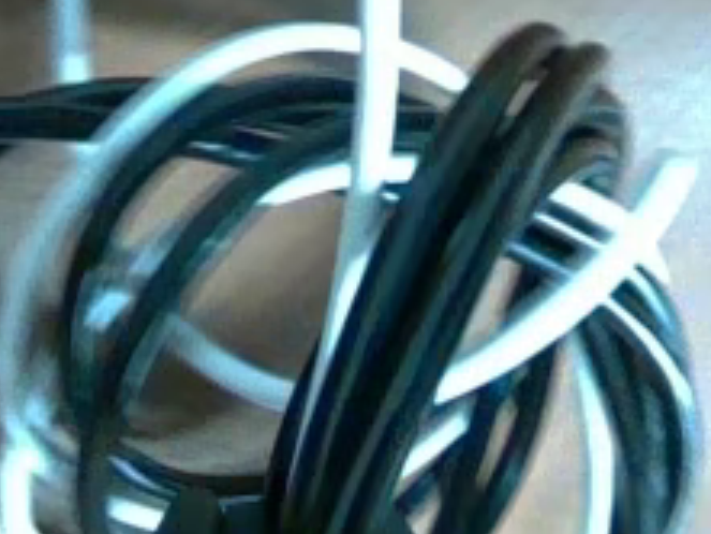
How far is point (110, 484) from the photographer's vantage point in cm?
13.3

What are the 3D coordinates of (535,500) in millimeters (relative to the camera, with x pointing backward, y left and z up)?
(-218, -36, -47)

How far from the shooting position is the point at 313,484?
0.08m

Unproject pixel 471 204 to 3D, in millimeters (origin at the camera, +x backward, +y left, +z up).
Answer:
(-82, -9, 5)

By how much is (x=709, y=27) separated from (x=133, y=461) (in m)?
0.17

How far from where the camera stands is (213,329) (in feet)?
0.50

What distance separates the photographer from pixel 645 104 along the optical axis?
221mm

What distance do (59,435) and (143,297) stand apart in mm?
25

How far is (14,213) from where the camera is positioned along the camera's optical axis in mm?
126

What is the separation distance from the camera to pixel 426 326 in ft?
0.26

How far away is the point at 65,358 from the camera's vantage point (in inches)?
4.86

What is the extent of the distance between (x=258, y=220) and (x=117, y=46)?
35 mm

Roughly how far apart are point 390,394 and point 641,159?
0.16 m

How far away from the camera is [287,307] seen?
0.16 m

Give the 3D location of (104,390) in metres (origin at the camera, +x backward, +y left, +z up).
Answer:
(-0.120, 0.029, -0.014)

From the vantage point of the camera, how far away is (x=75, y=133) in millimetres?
113
